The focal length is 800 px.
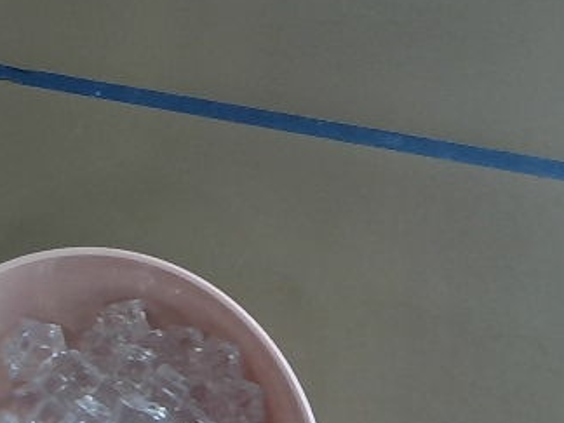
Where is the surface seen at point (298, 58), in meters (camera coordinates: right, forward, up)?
(0.009, 0.454, 0.087)

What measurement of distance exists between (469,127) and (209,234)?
153mm

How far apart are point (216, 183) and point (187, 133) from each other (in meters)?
0.034

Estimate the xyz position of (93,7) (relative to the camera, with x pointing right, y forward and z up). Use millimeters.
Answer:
(-111, 462, 120)

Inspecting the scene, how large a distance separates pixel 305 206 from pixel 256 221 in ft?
0.092

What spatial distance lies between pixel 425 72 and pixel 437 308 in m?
0.129

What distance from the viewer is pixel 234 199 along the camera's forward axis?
443 millimetres

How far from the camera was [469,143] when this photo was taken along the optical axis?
17.52 inches

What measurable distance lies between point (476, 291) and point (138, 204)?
186 millimetres

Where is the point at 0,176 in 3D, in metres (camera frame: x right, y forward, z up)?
(-0.160, 0.448, 0.020)

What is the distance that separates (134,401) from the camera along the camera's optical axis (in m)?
0.389

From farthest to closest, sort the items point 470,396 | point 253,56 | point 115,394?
point 253,56 → point 470,396 → point 115,394

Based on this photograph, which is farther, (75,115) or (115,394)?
(75,115)

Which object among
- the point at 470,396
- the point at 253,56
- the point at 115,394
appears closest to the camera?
the point at 115,394

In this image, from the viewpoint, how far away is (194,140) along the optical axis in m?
0.448

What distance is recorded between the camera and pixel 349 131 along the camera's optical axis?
447 mm

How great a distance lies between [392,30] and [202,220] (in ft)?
0.496

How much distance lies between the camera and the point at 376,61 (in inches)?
17.82

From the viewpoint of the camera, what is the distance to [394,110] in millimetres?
448

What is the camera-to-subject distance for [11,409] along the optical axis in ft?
1.299

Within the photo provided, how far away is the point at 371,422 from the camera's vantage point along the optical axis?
425 millimetres

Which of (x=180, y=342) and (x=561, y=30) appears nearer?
(x=180, y=342)
